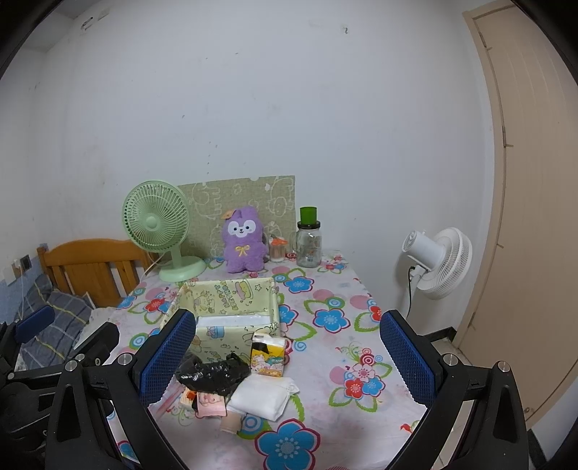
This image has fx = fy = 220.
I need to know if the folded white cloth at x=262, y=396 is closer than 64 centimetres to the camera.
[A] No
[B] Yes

[B] Yes

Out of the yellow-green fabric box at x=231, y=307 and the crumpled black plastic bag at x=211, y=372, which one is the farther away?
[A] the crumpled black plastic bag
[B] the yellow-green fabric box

[B] the yellow-green fabric box

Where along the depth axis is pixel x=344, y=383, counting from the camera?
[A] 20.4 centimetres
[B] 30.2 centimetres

[B] 30.2 centimetres

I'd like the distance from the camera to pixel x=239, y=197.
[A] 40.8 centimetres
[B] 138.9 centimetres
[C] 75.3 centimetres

[C] 75.3 centimetres

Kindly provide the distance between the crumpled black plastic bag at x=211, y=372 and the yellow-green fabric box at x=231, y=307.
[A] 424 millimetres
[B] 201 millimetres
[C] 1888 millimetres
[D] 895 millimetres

[B] 201 millimetres

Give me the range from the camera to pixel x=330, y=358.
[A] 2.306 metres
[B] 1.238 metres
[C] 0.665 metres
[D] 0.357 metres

[D] 0.357 metres

